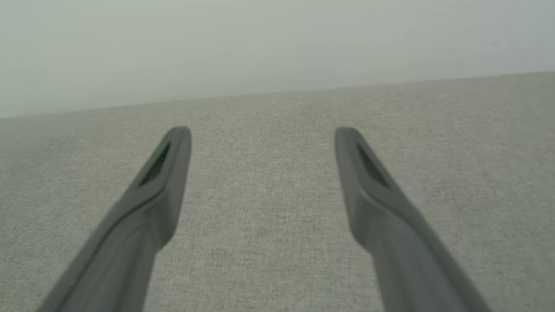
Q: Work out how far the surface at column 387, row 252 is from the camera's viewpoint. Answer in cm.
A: 7.6 cm
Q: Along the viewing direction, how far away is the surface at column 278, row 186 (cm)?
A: 31.1 cm
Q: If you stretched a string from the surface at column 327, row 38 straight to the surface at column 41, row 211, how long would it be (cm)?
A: 44.8 cm
